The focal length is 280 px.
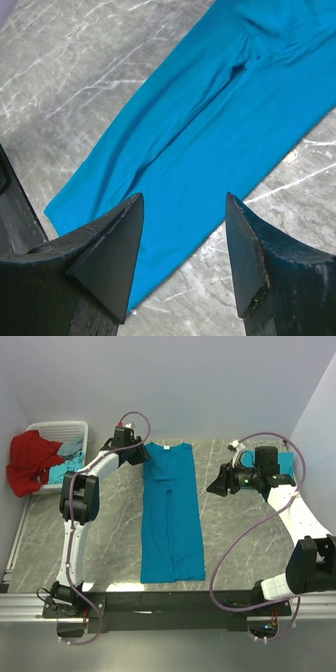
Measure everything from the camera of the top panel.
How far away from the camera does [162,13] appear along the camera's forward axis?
42.8 centimetres

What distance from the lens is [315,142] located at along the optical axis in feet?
0.95

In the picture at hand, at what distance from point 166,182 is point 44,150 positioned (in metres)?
0.27

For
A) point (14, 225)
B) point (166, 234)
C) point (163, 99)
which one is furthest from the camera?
point (14, 225)

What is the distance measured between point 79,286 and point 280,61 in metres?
0.33

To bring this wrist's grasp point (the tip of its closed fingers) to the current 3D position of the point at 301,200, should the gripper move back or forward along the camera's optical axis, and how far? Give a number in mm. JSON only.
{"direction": "forward", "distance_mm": 140}

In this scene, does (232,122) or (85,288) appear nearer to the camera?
(85,288)

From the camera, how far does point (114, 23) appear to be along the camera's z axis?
478mm

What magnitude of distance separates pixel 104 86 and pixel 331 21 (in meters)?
0.34

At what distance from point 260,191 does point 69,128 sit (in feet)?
1.13

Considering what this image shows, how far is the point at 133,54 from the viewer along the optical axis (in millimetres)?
444

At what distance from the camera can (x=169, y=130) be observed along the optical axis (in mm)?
380

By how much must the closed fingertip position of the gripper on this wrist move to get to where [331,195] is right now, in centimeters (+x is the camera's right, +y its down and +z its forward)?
(16.4, 1.2, 12.6)

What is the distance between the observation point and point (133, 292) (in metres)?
0.37

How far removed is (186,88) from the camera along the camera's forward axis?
0.37 meters

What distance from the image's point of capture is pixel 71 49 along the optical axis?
20.66 inches

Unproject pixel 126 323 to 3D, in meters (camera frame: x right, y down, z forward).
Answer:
(-0.056, 0.211, 0.377)

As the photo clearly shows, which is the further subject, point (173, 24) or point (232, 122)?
point (173, 24)

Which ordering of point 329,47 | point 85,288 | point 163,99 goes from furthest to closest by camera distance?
point 163,99
point 329,47
point 85,288

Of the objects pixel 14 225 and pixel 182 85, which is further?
pixel 14 225

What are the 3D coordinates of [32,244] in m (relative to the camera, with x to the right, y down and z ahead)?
(-0.229, 0.130, 0.488)

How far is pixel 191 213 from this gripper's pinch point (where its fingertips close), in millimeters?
204

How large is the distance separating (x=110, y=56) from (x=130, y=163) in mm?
197

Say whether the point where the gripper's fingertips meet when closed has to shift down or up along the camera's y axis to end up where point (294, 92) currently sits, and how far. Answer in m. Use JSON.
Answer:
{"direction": "up", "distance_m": 0.104}

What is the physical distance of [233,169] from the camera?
1.079 ft

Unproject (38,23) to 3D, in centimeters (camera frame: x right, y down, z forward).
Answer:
(-26.9, -30.1, 59.2)

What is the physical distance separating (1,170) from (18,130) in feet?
0.27
